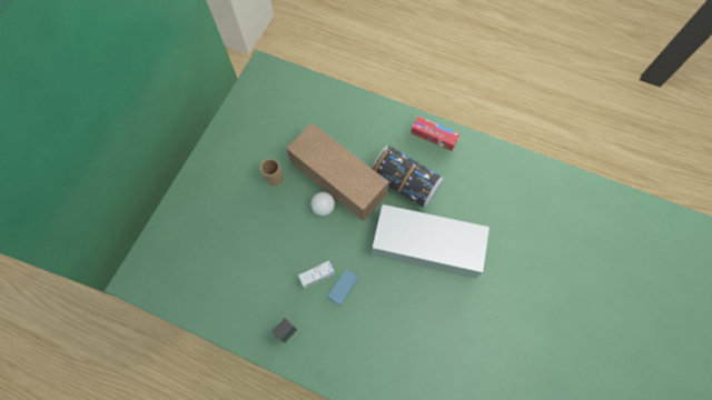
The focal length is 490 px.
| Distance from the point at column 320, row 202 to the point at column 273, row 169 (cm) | 13 centimeters |
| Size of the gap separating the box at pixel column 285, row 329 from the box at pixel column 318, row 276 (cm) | 6 centimeters |
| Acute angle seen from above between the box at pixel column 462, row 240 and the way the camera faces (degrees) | 75 deg |
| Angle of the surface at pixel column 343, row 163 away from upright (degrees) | 90 deg |
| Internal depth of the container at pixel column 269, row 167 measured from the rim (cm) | 5 centimeters |
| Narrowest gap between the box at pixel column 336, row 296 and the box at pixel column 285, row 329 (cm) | 7 centimeters |
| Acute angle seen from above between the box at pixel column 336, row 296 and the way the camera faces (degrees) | 35 deg |
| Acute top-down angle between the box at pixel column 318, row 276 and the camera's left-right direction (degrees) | 26 deg |
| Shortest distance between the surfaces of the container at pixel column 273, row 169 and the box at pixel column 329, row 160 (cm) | 3 centimeters |
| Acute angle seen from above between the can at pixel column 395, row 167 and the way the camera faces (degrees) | 53 deg |
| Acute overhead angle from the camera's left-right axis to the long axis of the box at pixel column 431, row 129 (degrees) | 27 deg |
